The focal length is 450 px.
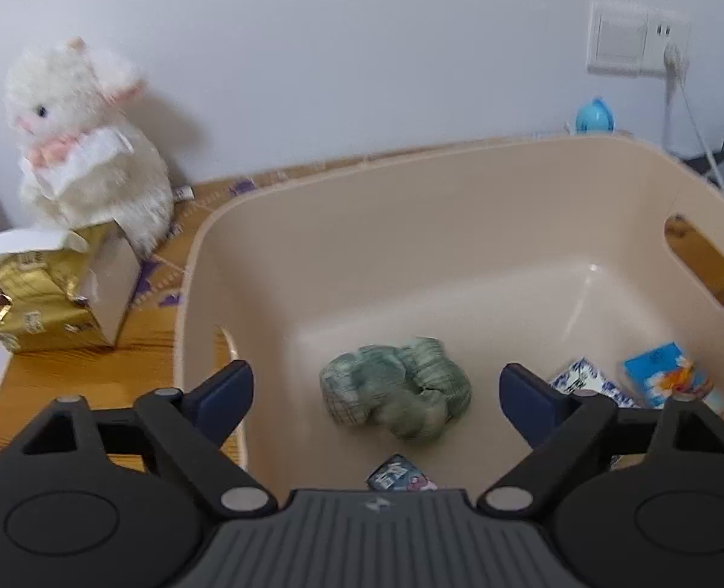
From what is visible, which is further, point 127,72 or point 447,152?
point 127,72

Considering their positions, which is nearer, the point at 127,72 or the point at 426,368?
the point at 426,368

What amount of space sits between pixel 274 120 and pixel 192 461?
0.459 metres

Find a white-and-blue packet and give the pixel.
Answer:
(583, 379)

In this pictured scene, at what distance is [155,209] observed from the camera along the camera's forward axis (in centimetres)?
41.4

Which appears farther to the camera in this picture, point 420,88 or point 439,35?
point 420,88

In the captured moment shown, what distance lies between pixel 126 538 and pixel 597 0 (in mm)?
598

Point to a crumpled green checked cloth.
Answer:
(399, 389)

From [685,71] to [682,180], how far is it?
0.419m

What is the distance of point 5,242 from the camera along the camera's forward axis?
11.00 inches

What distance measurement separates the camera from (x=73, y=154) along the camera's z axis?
1.070 ft

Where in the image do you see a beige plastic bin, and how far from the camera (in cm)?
(498, 181), 27.7 cm

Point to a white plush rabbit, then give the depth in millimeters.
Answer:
(81,151), 328 millimeters

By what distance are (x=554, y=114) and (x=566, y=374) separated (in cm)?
39.6

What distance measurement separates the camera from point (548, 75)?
46.4cm

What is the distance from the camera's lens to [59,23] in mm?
334

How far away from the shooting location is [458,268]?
31.8 centimetres

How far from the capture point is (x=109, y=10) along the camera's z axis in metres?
0.341

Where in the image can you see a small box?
[399,472]

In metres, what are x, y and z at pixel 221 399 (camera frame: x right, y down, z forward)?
(-0.040, 0.030, 0.121)

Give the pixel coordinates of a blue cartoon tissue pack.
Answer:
(663, 379)

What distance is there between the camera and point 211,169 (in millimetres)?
498

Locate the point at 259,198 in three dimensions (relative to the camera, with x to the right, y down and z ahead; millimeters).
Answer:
(-58, -53, 245)
